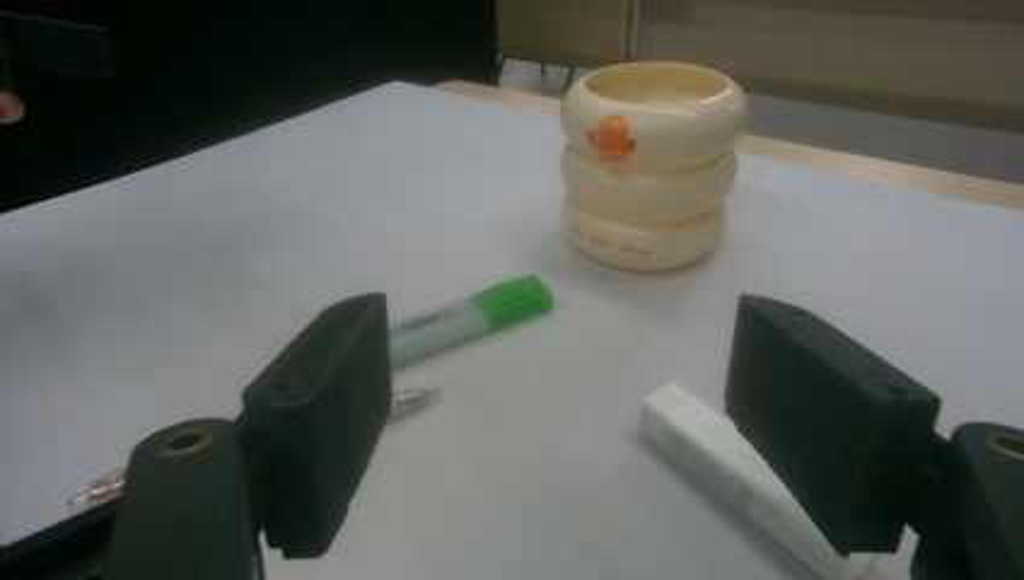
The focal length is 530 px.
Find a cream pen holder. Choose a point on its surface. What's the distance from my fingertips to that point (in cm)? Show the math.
Where the fingertips would meet: at (552, 320), depth ≈ 11.2 cm
Cream pen holder: at (653, 114), depth ≈ 26.1 cm
Forward = object depth - fingertip depth = 26.1 - 11.2 = 14.9 cm
Right of the fingertips ≈ 6.2 cm
Down from the fingertips ≈ -9.3 cm
Distance = √(forward² + right² + down²) = √(14.9² + 6.2² + (-9.3)²) = 18.6 cm
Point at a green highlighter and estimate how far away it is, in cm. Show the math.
Pixel: (431, 332)
Edge pixels: (461, 301), (474, 338)
Size in the image = √((474 - 461)² + (338 - 301)²) = 39 px
True size ≈ 2.0 cm
Distance from the camera = focal length × true size / size in the image = 530 × 2.0 / 39 = 27.2 cm
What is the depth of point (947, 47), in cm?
125.5
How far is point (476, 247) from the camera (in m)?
0.349
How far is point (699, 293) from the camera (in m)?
0.298
